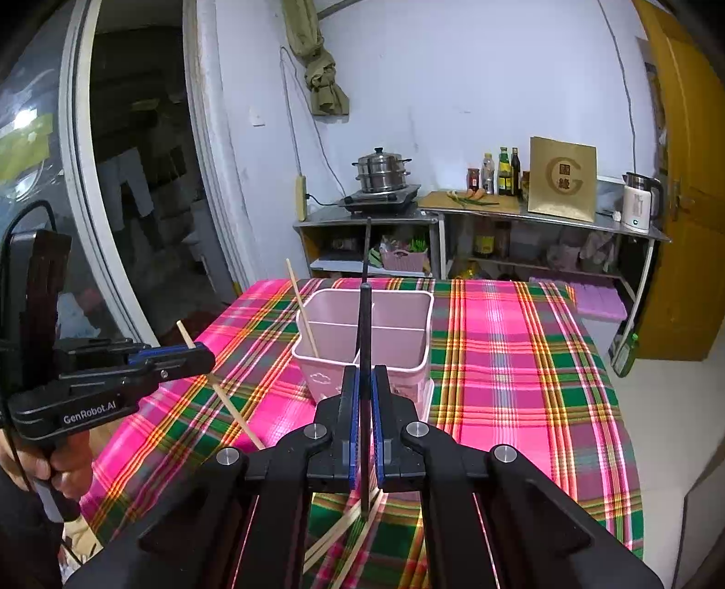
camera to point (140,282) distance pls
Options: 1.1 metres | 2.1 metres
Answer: 2.1 metres
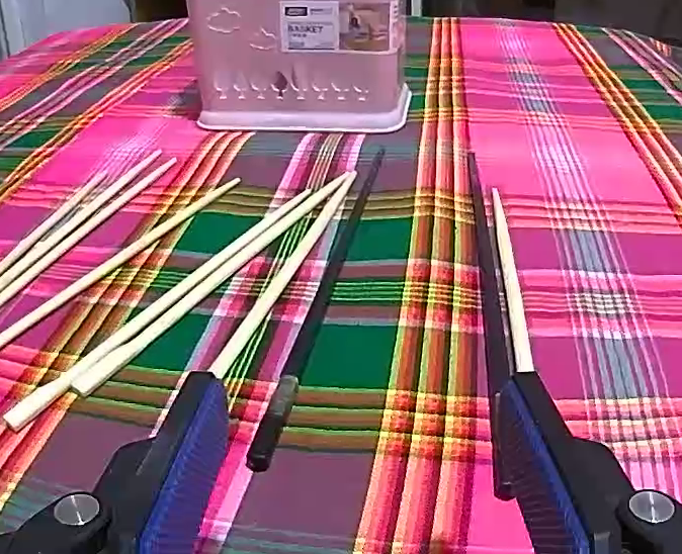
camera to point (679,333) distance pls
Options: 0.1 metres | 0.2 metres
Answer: 0.2 metres
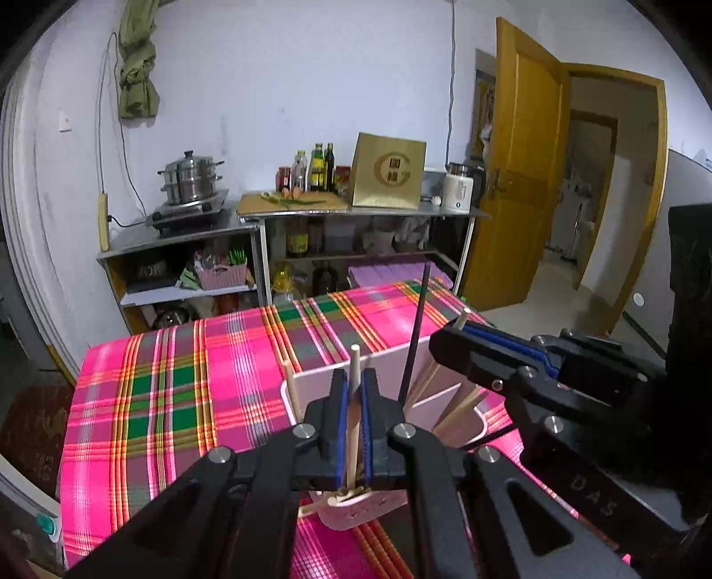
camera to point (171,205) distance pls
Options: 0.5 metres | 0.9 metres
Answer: 0.9 metres
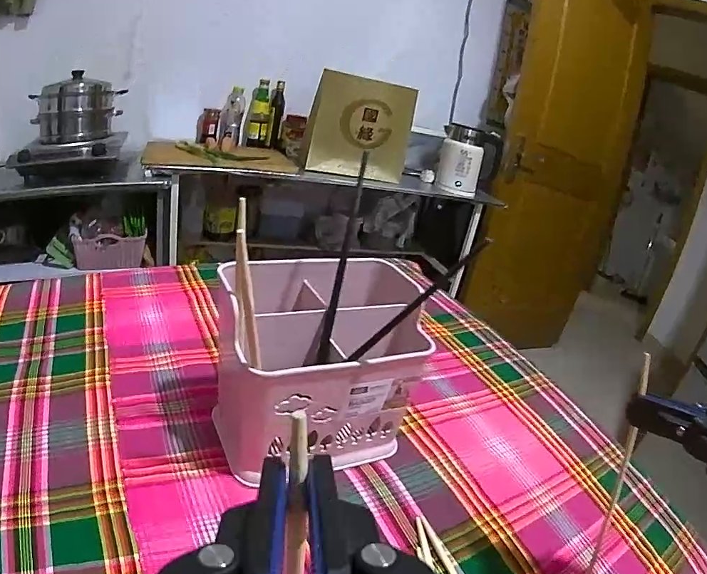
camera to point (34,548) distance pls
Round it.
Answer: 0.2 metres
